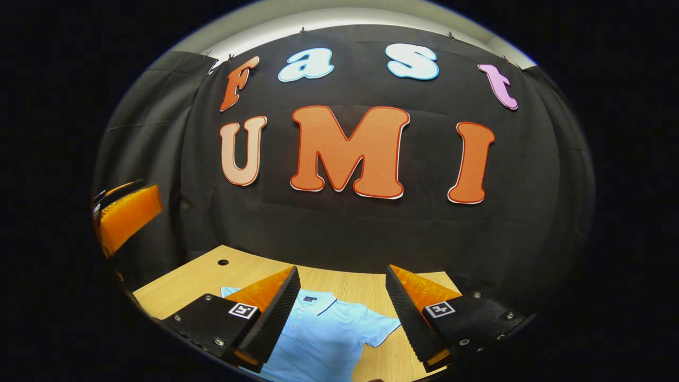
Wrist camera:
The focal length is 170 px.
farther from camera (point (409,255) vs point (429,171)): Point (409,255).
